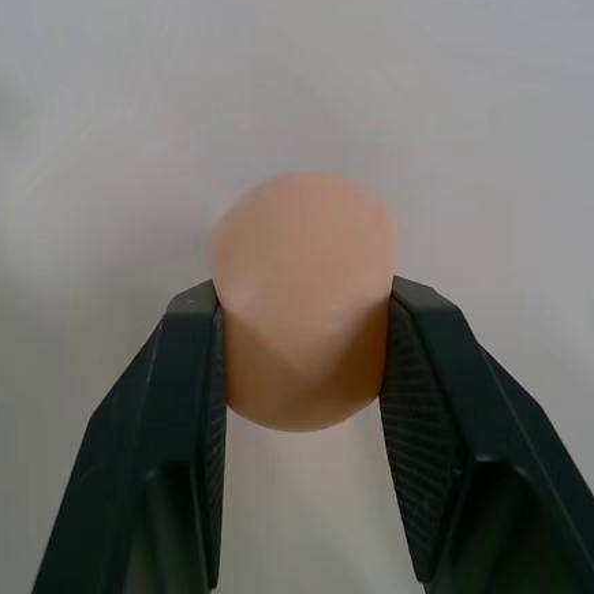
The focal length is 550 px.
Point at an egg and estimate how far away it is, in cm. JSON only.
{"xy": [307, 298], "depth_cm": 7.9}
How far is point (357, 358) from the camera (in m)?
0.081
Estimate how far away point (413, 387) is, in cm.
7.1
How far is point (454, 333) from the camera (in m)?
0.071
